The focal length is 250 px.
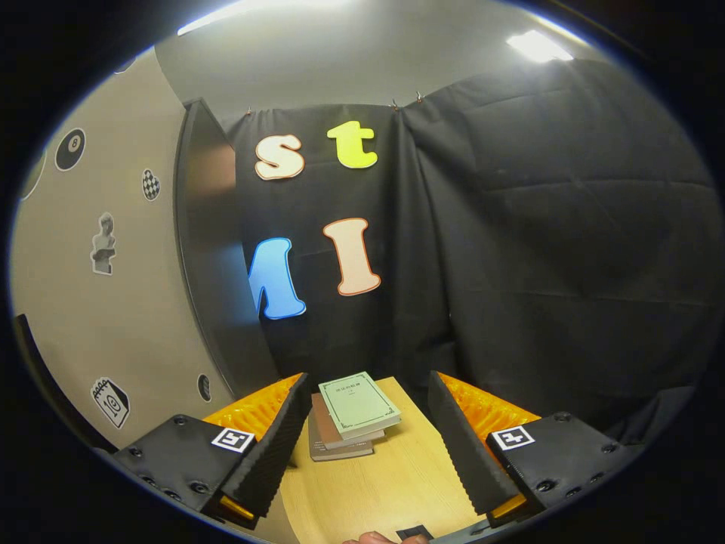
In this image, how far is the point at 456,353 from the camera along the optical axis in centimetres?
87.7

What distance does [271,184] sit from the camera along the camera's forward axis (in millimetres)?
795

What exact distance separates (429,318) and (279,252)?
24.87 inches

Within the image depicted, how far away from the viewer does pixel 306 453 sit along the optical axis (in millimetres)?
472

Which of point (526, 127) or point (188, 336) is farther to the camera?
point (526, 127)

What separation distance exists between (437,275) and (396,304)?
0.208 meters

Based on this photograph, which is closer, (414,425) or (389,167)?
(414,425)

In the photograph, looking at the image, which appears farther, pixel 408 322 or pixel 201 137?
pixel 408 322

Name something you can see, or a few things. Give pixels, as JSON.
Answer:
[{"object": "light wooden desk", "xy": [382, 491]}]

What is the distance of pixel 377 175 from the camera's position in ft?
3.065

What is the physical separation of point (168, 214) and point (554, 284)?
89.5 centimetres

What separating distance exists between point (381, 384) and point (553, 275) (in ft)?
2.459

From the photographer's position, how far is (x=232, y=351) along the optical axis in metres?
0.378

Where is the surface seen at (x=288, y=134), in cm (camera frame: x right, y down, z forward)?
(-30.6, -63.5, 80.6)

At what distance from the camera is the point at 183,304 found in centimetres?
27.2

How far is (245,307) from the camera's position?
1.748ft

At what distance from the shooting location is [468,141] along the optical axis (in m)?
0.692

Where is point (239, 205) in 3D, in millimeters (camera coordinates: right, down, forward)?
(-437, -271, 752)
